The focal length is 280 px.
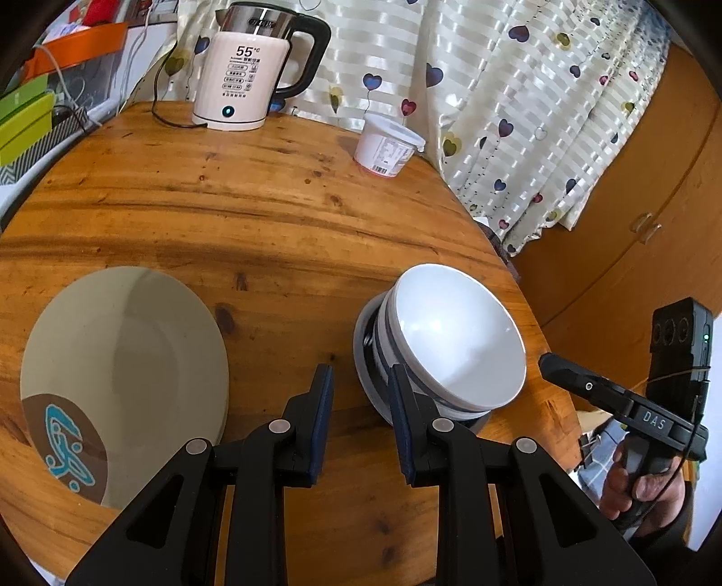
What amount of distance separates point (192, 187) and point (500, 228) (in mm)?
1023

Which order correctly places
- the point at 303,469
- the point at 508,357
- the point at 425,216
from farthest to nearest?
the point at 425,216
the point at 508,357
the point at 303,469

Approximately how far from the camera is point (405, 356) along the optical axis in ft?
0.464

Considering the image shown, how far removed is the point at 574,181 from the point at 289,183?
3.109 feet

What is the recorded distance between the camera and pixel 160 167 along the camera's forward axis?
0.813 feet

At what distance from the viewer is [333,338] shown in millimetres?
218

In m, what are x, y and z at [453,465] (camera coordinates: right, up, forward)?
(0.025, -0.043, 0.060)

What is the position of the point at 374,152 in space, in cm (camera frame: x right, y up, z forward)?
(2.6, 25.2, 41.7)

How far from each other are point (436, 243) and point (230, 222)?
27.4 centimetres

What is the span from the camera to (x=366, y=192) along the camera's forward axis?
0.393m

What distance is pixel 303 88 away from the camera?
1.277 ft

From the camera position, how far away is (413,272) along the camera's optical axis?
181 mm

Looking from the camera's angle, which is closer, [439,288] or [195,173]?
[439,288]

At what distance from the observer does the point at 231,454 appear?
0.217ft

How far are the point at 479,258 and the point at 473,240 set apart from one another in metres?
0.052

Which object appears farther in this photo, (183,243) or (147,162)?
(147,162)

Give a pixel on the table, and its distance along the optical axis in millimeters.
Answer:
[252,212], 265 millimeters

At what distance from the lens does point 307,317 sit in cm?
22.0
